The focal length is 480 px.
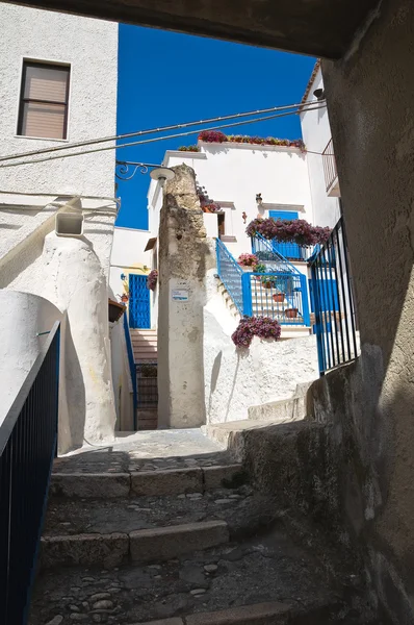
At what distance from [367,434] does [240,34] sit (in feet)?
7.84

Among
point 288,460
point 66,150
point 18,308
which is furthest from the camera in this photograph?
point 66,150

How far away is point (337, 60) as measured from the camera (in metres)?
3.04

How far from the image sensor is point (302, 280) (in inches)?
419

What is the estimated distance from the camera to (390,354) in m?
2.47

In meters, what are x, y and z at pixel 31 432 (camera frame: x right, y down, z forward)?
(-1.03, 0.71, 2.85)

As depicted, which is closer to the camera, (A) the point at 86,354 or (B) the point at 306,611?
(B) the point at 306,611

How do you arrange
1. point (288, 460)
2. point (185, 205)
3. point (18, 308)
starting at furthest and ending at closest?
point (185, 205)
point (18, 308)
point (288, 460)

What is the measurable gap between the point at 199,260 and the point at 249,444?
653 centimetres

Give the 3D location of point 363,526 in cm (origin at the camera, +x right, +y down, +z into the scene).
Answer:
(87, 119, 270)

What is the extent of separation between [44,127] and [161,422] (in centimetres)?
600

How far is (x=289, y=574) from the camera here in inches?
115

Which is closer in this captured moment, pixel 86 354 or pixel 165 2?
pixel 165 2

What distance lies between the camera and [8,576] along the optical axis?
1.83m

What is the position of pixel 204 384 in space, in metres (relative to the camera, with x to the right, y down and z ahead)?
(-0.05, 1.47, 9.82)

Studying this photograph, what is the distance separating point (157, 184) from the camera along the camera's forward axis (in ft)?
64.7

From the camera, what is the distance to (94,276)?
6988 millimetres

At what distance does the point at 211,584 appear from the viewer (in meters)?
2.91

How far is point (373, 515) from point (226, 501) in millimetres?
1714

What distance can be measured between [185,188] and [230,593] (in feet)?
33.4

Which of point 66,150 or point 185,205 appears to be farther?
point 185,205

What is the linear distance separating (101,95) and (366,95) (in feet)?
22.3

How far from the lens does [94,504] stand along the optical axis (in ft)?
13.1
